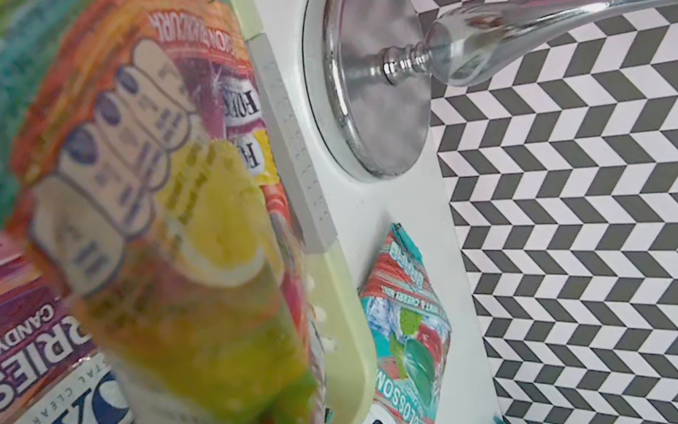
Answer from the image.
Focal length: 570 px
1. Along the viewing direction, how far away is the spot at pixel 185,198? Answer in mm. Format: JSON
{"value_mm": 88}
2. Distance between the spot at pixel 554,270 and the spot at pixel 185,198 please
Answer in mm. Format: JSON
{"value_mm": 575}
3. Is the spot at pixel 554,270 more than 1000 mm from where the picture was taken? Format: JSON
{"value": false}
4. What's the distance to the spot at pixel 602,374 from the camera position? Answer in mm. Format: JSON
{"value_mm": 648}
